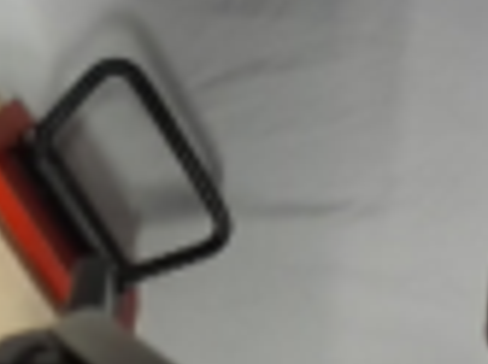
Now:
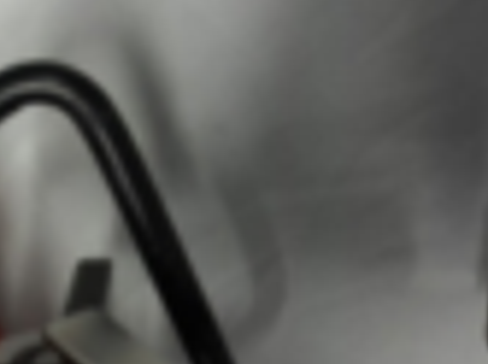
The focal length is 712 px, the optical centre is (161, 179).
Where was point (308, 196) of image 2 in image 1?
[223, 109]
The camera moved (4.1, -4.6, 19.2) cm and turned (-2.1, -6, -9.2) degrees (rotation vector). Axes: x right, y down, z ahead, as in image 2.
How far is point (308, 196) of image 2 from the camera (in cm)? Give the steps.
Match in image 1: (223, 109)
Lens distortion: small
With the camera's turn undone = (223, 109) rotated by (2.1, 6, 9.2) degrees = (312, 98)
Parallax in y = 98 - 196 = -98 px
Pixels from centre = 98 - 179 = -81 px
Depth = (focal length * move down - pixels from centre * move ahead) / parallax = (712 * (-4.6) - (-81) * 19.2) / (-98) = (-3275.2 - (-1555.2)) / (-98) = -1720 / (-98) = 17.6 cm
